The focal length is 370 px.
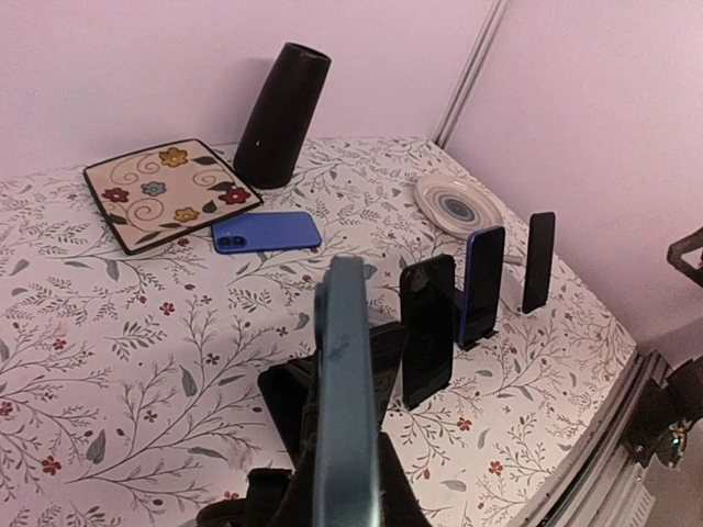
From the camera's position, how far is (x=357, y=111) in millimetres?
749

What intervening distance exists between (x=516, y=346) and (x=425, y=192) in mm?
332

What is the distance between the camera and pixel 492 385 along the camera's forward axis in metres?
0.423

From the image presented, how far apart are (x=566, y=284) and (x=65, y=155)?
909 millimetres

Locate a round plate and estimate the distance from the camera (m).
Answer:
(456, 203), 0.694 m

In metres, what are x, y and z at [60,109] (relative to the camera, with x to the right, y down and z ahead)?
(-0.425, -0.220, 0.412)

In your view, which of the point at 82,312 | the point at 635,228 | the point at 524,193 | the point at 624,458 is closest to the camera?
the point at 82,312

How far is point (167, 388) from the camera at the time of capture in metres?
0.312

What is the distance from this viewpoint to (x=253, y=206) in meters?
0.507

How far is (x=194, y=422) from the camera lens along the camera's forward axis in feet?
0.982

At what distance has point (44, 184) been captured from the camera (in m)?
0.435

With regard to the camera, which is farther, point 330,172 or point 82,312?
point 330,172

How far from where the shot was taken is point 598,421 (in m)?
0.420

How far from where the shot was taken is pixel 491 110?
2.660ft

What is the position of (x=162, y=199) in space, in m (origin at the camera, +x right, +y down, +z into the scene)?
(-0.259, -0.082, 0.475)

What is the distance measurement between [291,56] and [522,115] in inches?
22.18

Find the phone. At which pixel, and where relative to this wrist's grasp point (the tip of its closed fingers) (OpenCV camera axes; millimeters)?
[427, 329], offset (74, 15, 246)

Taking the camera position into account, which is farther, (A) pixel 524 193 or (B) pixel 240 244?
(A) pixel 524 193

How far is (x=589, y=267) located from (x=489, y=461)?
542 millimetres
